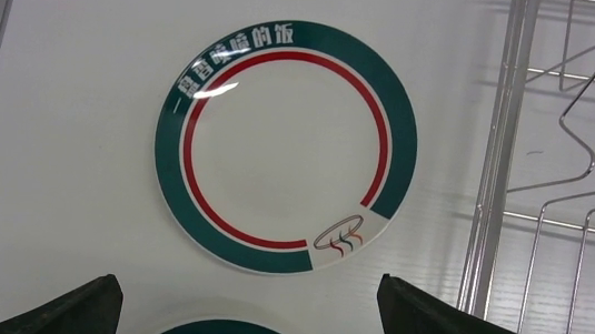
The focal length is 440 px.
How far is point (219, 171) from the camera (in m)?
0.347
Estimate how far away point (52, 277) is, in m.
0.352
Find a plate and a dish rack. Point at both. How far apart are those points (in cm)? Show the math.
Plate: at (286, 145), depth: about 34.5 cm
Dish rack: at (541, 271), depth: about 31.1 cm
Difference across the image: about 20.6 cm
Depth difference = 34.5 - 31.1 = 3.4 cm
Straight-line distance = sqrt(difference across the image^2 + depth difference^2) = sqrt(20.6^2 + 3.4^2) = 20.9 cm
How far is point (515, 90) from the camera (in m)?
0.333
